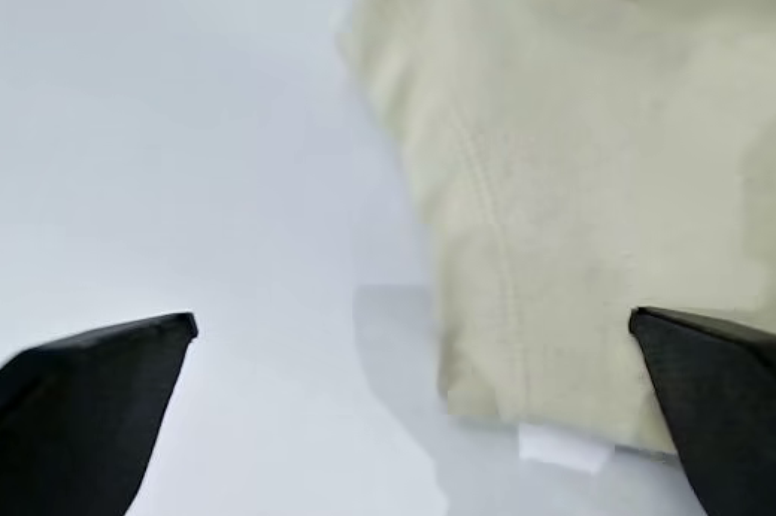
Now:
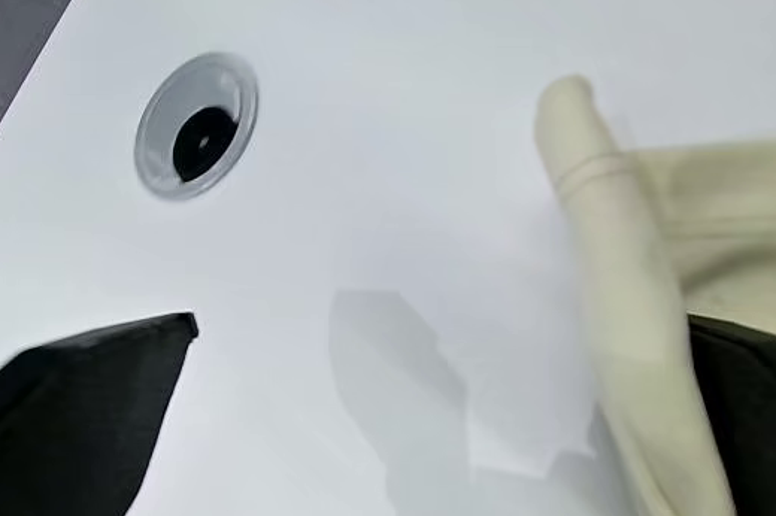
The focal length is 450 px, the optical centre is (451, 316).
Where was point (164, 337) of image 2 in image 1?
on the gripper
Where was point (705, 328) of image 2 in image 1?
on the gripper
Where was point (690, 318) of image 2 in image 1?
on the gripper
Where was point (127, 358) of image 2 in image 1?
on the gripper
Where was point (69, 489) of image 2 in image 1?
on the gripper
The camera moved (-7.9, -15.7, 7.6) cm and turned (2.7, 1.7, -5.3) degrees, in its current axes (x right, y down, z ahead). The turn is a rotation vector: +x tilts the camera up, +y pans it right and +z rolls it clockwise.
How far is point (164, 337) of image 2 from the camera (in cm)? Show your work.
Same point in image 1: it moves with the camera, so can't triangulate
Estimated depth ≈ 8.9 cm
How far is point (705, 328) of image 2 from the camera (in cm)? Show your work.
Same point in image 1: it moves with the camera, so can't triangulate
Estimated depth ≈ 7.4 cm
